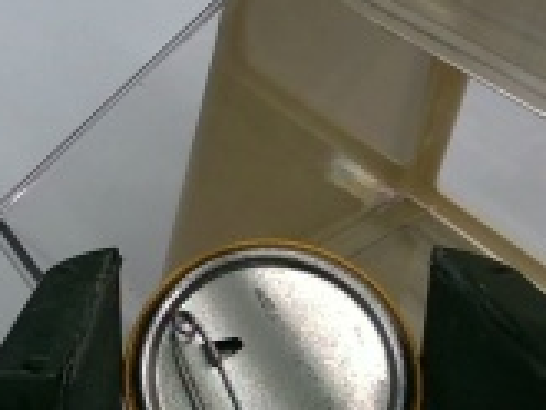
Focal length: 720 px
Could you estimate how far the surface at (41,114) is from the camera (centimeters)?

33.2 centimetres

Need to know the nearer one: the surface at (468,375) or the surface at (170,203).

the surface at (468,375)

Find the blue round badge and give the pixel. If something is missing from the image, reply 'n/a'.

n/a

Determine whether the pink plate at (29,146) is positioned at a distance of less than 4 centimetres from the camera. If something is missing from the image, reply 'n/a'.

n/a

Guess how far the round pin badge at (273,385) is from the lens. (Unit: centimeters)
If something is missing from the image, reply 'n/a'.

8.6 centimetres

